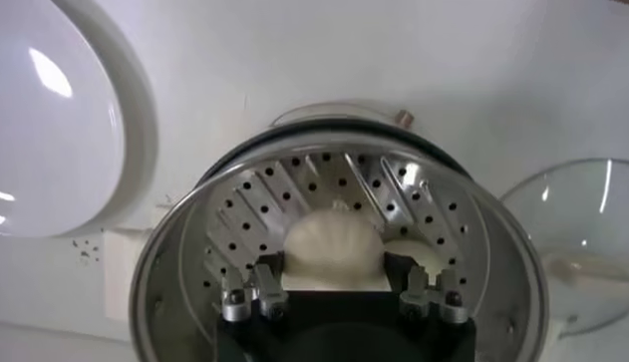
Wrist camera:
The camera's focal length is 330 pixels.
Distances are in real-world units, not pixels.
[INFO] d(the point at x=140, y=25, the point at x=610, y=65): 525 millimeters
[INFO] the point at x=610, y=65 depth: 370 millimeters
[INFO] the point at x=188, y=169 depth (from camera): 413 millimeters
